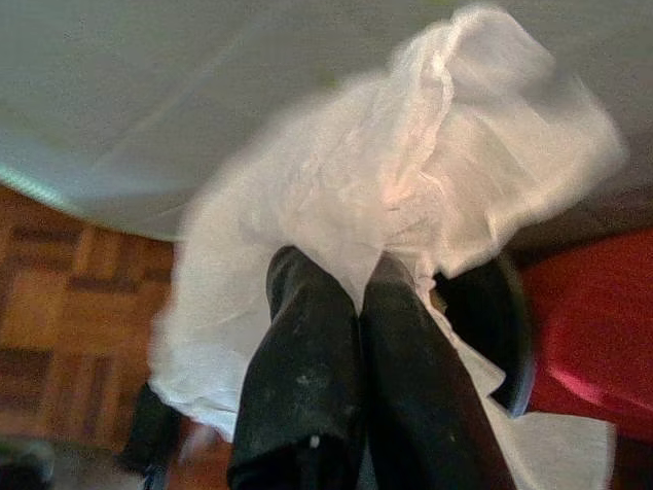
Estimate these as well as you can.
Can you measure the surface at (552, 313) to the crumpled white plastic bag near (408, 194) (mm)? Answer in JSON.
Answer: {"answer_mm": 393}
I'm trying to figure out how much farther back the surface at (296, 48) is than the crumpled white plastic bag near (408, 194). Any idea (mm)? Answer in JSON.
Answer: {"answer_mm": 169}
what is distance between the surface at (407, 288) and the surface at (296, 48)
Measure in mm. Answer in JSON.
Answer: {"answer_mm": 230}
